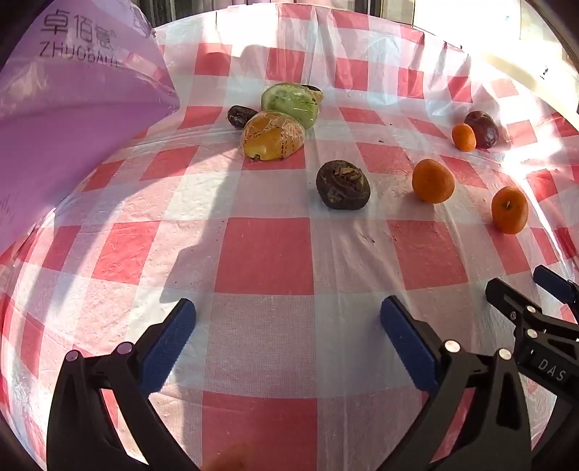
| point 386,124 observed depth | 251 millimetres |
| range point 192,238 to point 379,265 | 123 millimetres |
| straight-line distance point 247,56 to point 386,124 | 222 millimetres |
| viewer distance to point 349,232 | 144 millimetres |
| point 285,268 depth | 130 millimetres |
